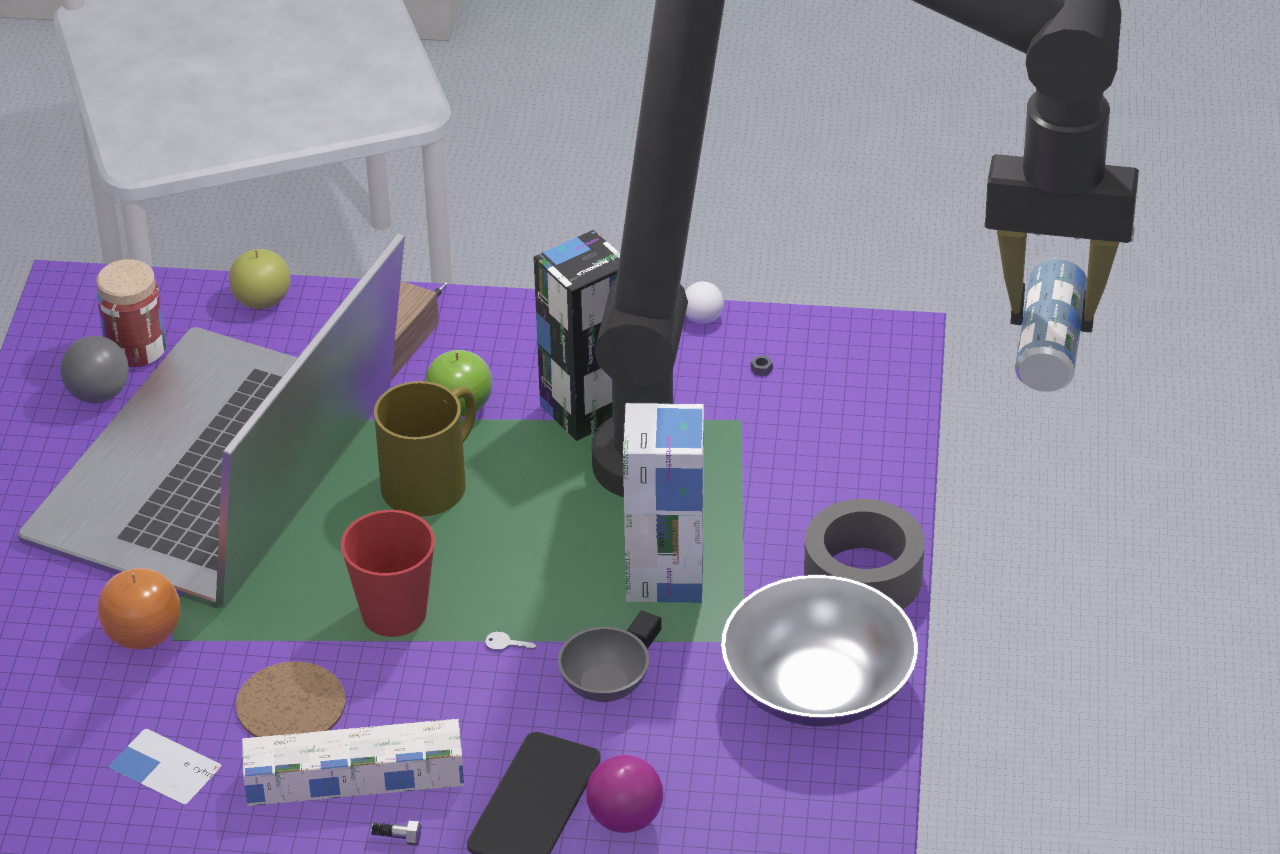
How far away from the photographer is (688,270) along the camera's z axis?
4.558 meters

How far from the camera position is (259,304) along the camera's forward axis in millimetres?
3328

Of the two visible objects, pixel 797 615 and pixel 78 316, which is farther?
pixel 78 316

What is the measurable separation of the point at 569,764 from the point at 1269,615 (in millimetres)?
1444

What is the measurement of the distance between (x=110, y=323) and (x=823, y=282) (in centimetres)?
150.7

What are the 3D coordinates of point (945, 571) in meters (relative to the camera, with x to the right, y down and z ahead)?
(0.383, 0.181, 4.116)

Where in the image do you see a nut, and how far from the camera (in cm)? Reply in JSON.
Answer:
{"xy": [761, 365], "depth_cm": 328.0}

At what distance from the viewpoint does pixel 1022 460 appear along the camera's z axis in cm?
426.5

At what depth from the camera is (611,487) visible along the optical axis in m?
3.136

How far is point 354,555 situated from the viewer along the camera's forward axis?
117.95 inches

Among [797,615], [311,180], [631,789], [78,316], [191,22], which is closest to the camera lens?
[631,789]

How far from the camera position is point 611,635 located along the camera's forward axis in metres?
2.971

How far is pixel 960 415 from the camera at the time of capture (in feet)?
14.206

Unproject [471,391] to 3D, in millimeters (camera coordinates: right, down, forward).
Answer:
(-162, -34, 3145)

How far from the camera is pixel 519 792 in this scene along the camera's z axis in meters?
2.856

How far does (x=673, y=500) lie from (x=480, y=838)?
35.7 centimetres

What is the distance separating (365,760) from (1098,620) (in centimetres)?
145.1
